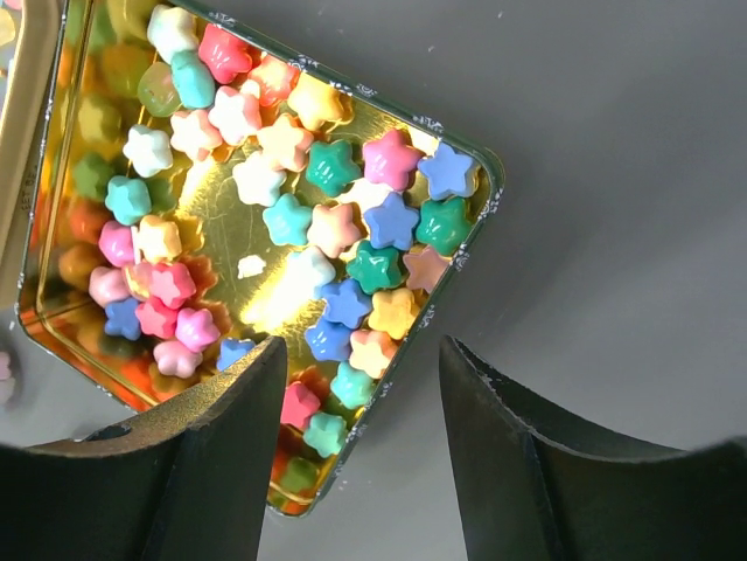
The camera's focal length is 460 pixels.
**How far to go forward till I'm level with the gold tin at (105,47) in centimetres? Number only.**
11.8

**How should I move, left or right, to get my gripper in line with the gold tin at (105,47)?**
left

